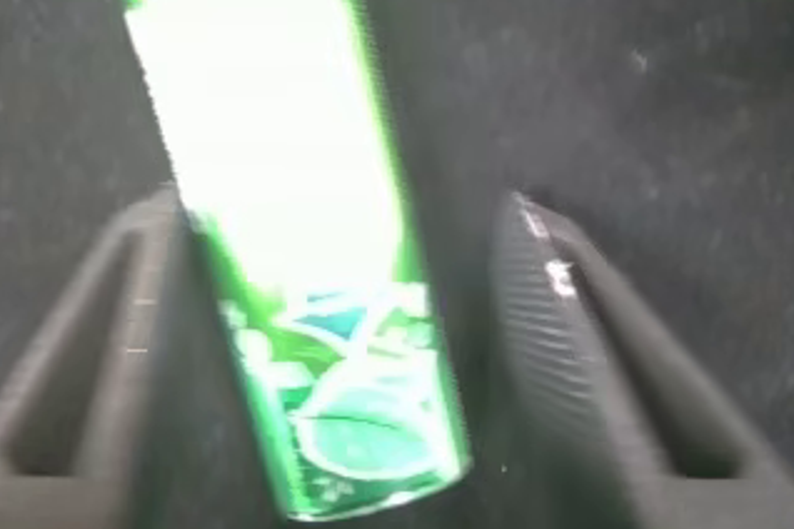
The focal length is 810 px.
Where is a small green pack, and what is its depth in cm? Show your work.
Location: (293, 213)
Edge pixels: (208, 258), (407, 202)
Apparent size = sqrt((407 - 208)^2 + (258 - 202)^2) = 207 px
Real size: about 2.8 cm
Depth = focal length * real size / apparent size = 810 * 2.8 / 207 = 11.0 cm
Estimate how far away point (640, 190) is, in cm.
12.5
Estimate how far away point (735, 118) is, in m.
0.124
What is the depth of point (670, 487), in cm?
7.9
